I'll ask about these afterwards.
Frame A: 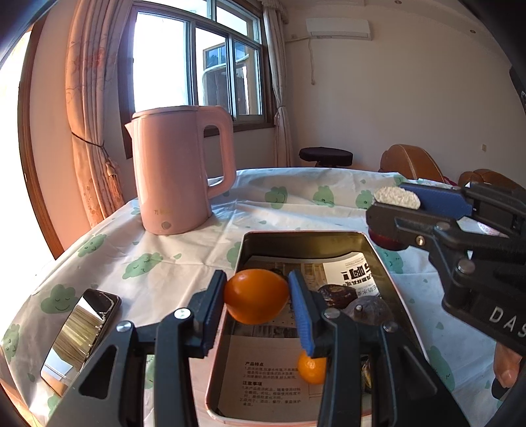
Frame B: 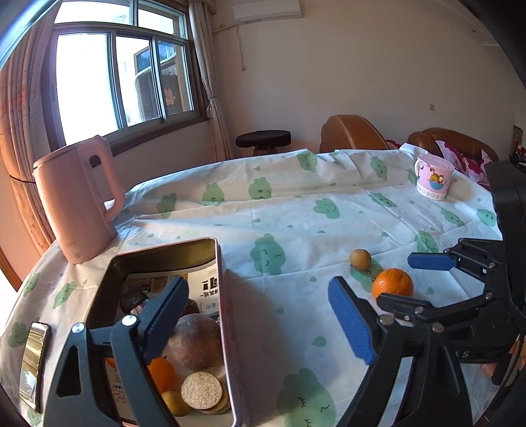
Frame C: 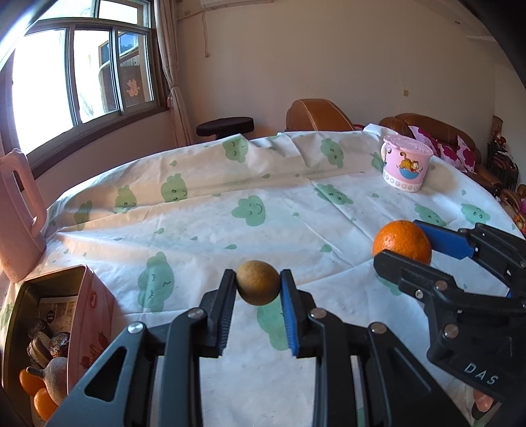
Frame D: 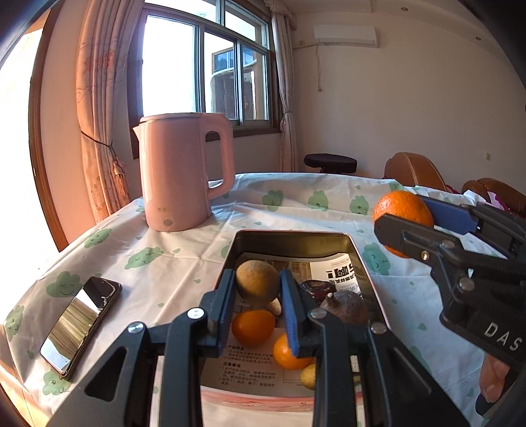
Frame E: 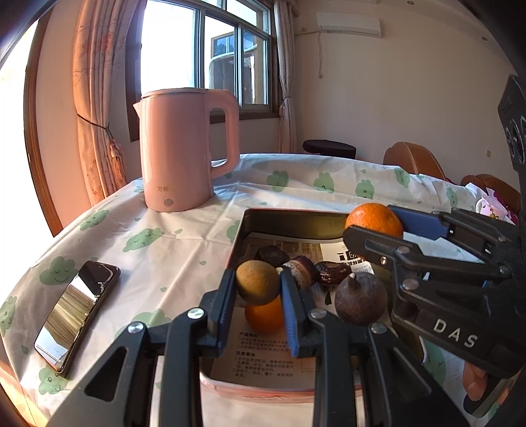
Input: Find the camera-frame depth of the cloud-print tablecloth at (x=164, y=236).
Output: The depth is 26.8 centimetres.
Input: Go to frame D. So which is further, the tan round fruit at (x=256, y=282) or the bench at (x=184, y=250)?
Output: The bench, by depth.
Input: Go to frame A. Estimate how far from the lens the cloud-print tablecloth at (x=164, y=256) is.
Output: Close to 27.1 centimetres.
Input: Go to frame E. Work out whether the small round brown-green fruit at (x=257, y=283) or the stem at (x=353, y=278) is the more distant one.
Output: The stem is the more distant one.
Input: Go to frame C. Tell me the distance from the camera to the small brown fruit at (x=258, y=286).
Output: 10.3 centimetres or so.
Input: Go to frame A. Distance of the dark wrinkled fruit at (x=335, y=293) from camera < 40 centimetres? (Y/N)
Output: Y
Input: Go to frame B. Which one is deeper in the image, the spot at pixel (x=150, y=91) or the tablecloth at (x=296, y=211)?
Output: The more distant is the spot at pixel (x=150, y=91).
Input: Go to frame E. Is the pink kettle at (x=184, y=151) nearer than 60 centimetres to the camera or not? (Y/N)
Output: Y
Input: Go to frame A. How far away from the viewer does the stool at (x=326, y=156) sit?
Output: Depth: 185.2 centimetres.
